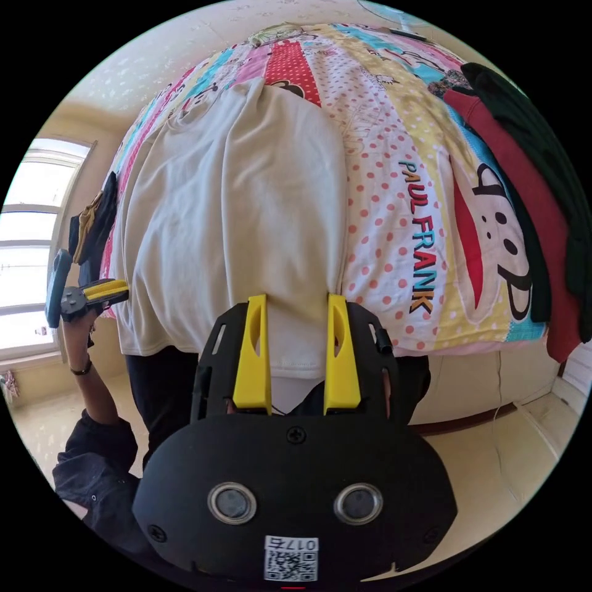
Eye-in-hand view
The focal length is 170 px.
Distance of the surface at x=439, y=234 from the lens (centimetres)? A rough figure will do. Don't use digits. thirteen centimetres
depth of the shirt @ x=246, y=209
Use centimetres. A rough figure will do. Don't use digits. seventeen centimetres
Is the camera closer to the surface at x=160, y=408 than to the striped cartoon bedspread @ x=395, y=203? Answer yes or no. no
